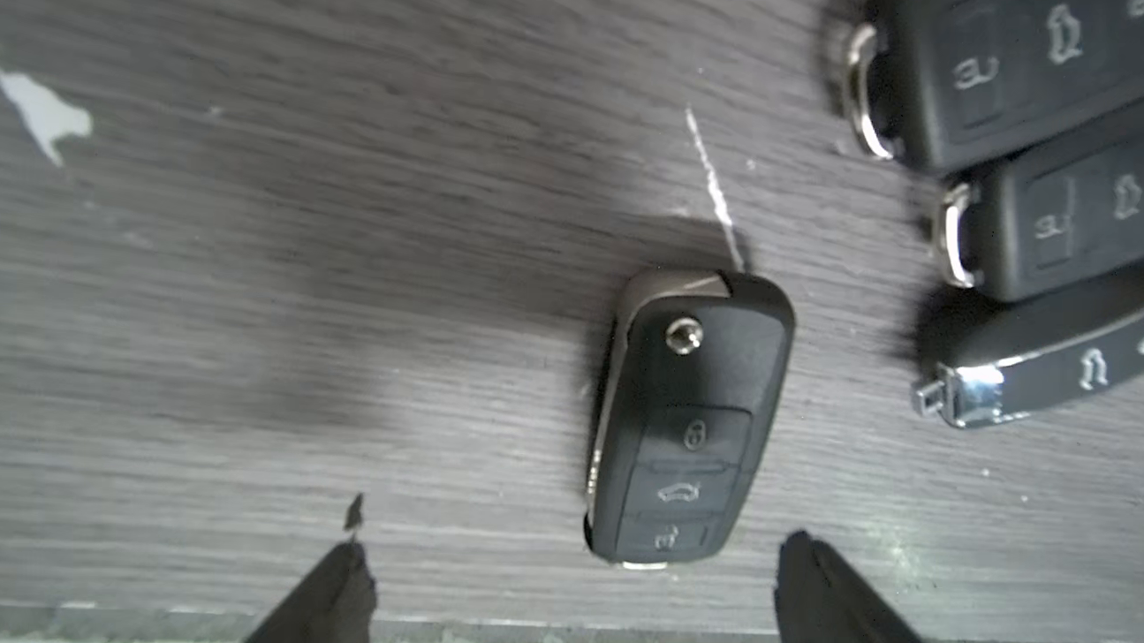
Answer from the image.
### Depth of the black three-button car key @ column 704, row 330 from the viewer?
roughly 98 mm

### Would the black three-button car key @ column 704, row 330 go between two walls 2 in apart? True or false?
true

